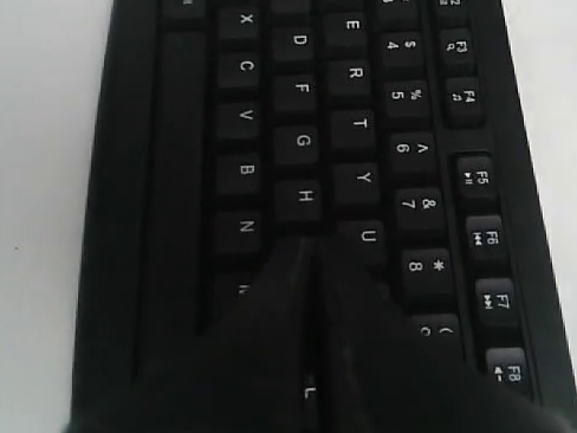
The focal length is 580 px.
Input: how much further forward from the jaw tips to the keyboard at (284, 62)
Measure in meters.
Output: 0.099 m
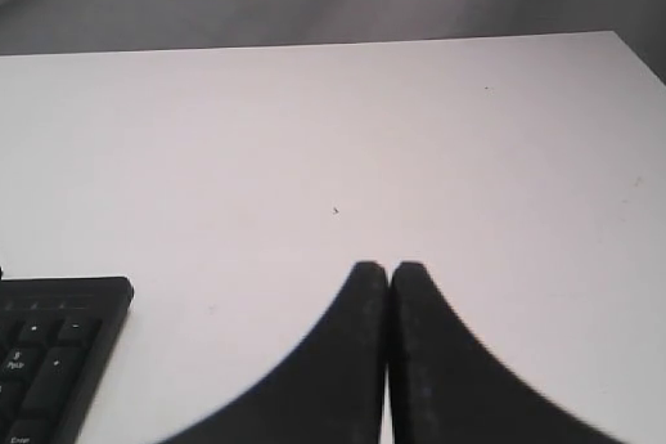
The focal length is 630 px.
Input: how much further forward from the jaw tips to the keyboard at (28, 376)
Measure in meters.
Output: 0.150 m
